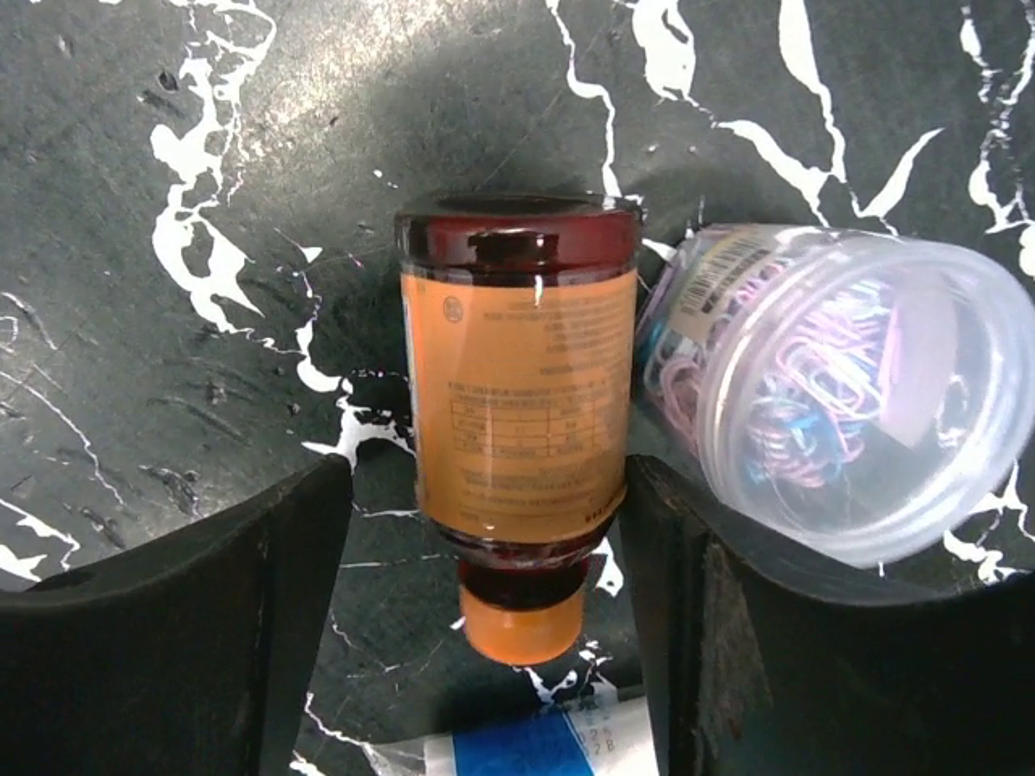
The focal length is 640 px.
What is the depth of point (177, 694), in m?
0.068
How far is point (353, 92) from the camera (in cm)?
12.5
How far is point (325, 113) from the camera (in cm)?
12.6
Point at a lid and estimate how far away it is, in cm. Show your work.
Location: (534, 637)
Edges: (464, 625), (580, 626)
Span in pixels = √((580 − 464)² + (626 − 625)²) = 116 px
Physical span ≈ 2.6 cm
Distance = focal length × physical span ÷ span in pixels = 640 × 2.6 ÷ 116 = 14.3 cm
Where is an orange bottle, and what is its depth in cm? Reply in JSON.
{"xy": [519, 282], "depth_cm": 10.3}
